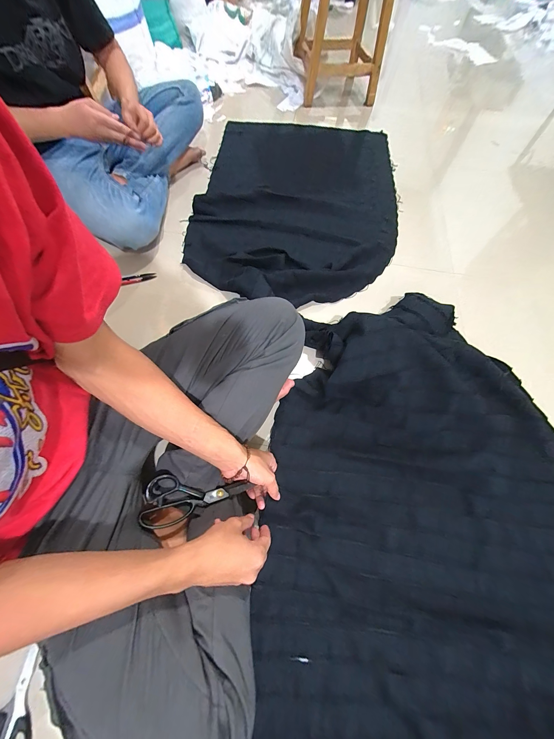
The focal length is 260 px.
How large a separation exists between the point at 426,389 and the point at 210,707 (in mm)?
575

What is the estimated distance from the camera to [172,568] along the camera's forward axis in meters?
0.31

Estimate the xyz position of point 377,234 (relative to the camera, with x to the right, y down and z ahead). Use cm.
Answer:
(31.8, -42.6, 82.6)

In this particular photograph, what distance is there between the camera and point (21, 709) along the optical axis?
383mm

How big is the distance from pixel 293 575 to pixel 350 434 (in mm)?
282

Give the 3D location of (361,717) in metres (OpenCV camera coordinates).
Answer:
(0.130, 0.534, 0.403)

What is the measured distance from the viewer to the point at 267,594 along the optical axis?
0.46 m

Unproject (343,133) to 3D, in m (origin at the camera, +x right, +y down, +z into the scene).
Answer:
(0.286, -1.008, 1.123)

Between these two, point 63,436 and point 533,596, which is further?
point 533,596

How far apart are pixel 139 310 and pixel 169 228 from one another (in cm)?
32.2

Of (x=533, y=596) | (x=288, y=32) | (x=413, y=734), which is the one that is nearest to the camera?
(x=413, y=734)

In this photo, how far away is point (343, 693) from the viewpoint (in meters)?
0.41

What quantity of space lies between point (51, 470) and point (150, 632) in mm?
235

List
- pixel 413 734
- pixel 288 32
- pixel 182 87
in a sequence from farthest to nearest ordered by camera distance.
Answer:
pixel 288 32
pixel 182 87
pixel 413 734

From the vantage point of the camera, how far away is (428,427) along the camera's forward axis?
558mm

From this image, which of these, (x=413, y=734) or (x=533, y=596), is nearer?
(x=413, y=734)

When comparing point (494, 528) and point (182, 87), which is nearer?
point (494, 528)

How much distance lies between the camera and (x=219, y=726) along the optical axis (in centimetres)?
29.3

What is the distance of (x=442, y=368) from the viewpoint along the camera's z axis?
1.778ft

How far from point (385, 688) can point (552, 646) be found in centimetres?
29.8

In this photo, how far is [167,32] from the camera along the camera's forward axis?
4.357 ft

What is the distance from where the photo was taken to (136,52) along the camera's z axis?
1.16 m
